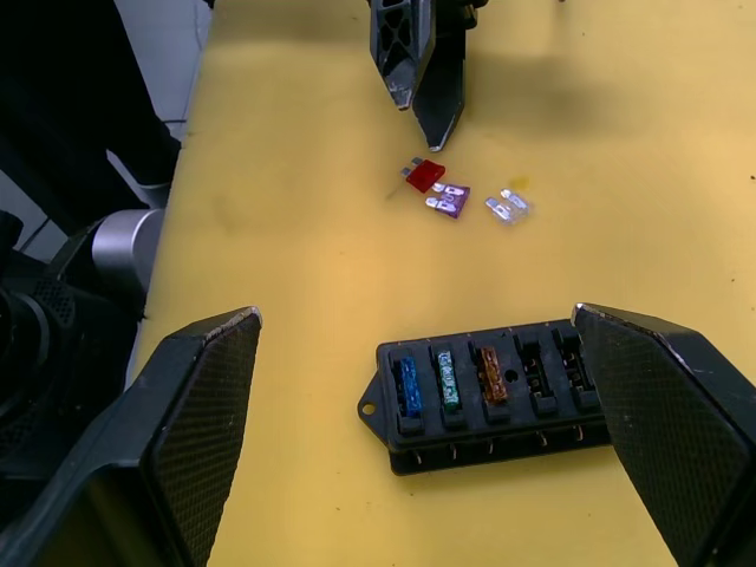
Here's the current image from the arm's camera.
If you set aside whichever of the blue fuse at pixel (414, 404) and the purple fuse at pixel (450, 200) is farther from the camera, is the purple fuse at pixel (450, 200) what remains?
no
Cropping in from just one edge, from which edge, bottom or top, would the red fuse at pixel (427, 171) survive longer than the green fuse at pixel (450, 390)?
bottom
If this were one lens of a stereo pair, which would show the smaller disparity between left and right images: the brown fuse at pixel (494, 389) or the red fuse at pixel (427, 171)?
the red fuse
If a second camera were placed far out along the first camera's view direction, facing back at it, which object would it see as closer, the purple fuse at pixel (450, 200) or the blue fuse at pixel (414, 404)?
the purple fuse
